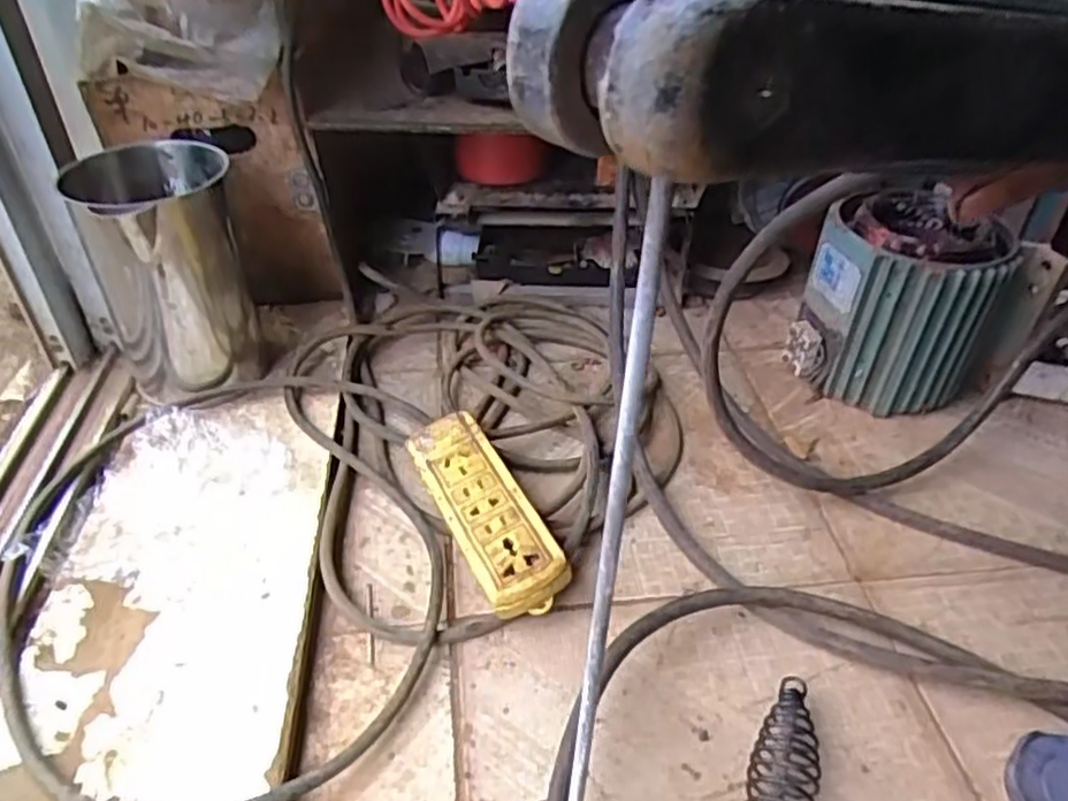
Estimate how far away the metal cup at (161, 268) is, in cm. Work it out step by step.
Endpoints: (137, 142), (184, 391)
Real size ≈ 22.4 cm
Size in the image = sqrt((184 - 137)^2 + (391 - 142)^2) = 253 px
Focal length ≈ 770 px
Depth = focal length * real size / size in the image = 770 * 22.4 / 253 = 68.2 cm
